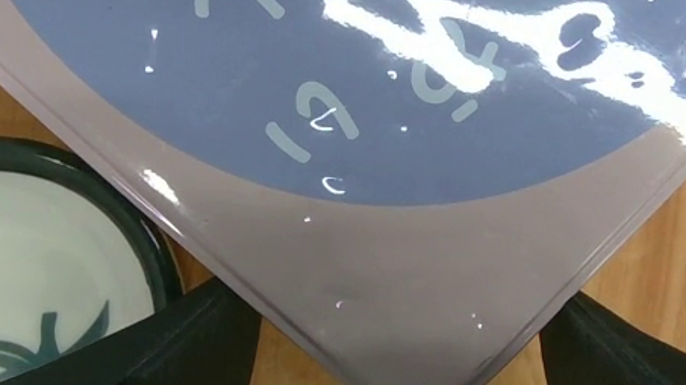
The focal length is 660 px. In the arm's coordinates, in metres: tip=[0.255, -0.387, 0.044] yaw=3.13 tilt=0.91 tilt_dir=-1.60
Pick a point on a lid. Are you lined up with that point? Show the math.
Lid: at (397, 52)
Going straight down, the gripper lands at: (399, 288)
Offset right in the image ≈ -0.001 m
Offset up in the image ≈ 0.044 m
Image right, in the arm's axes = (cos(yaw), sin(yaw)) = (cos(3.13), sin(3.13)) = (-1.000, 0.012)
Image up, in the arm's axes = (-sin(yaw), cos(yaw)) = (-0.012, -1.000)
Move = offset right × image right + offset up × image up = -0.001 × (-1.000, 0.012) + 0.044 × (-0.012, -1.000) = (0.000, -0.044) m
New position = tip + move = (0.255, -0.387) + (0.000, -0.044) = (0.255, -0.431) m
Length of the move = √(0.000² + (-0.044)²) = 0.044 m
Lined up (within 0.02 m)? 0.044 ≥ 0.02, so no
